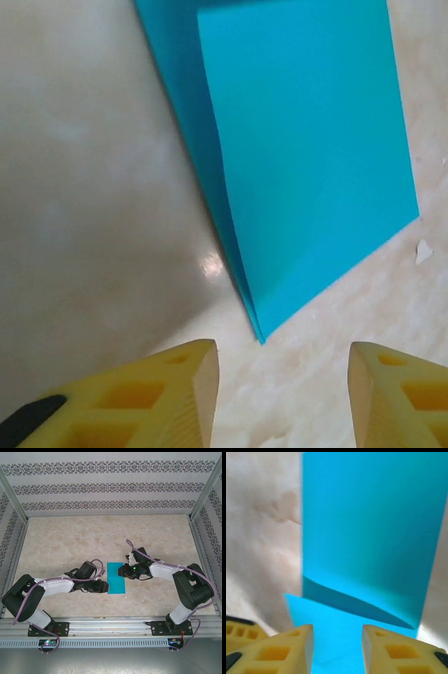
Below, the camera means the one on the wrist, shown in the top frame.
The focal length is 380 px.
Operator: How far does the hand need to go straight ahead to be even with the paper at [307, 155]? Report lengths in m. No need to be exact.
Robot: ~0.05 meters.
